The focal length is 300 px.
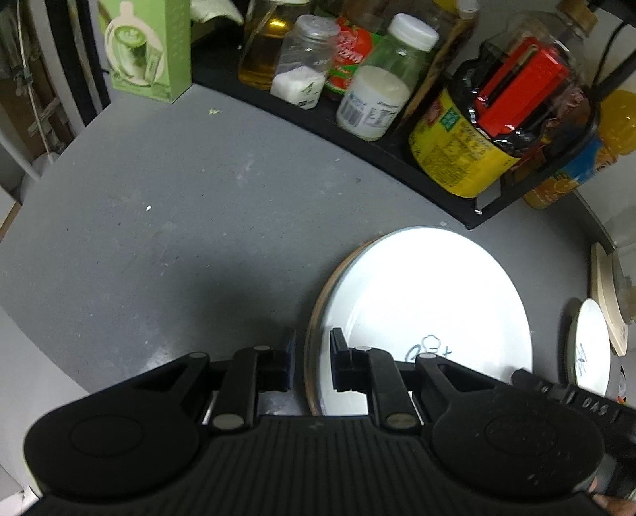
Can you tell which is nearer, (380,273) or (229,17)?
(380,273)

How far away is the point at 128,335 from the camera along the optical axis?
6.79 inches

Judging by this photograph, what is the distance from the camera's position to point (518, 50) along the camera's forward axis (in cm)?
13.2

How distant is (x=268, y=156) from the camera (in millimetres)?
248

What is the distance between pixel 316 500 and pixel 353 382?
6.5 cm

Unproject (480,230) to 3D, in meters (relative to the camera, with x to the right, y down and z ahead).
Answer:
(0.187, -0.038, 0.295)

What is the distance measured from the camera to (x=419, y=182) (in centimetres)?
26.6

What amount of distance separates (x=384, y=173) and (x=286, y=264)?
14.0cm

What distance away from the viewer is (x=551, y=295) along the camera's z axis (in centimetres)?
30.6

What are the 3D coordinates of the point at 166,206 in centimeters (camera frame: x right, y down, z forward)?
(-11.6, -4.5, 20.9)

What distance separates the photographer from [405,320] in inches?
8.10

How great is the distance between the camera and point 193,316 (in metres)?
0.190

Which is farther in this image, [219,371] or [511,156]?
[511,156]

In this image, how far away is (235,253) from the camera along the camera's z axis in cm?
21.3

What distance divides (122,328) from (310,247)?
0.155m

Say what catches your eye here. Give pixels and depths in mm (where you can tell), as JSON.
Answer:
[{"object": "grey worktop", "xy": [167, 222], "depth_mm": 205}, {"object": "white plate", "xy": [429, 302], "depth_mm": 212}, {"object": "brown-rimmed plate", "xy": [318, 314]}]

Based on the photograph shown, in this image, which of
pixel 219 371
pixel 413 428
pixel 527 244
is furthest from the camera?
pixel 527 244

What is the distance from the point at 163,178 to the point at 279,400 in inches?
7.65
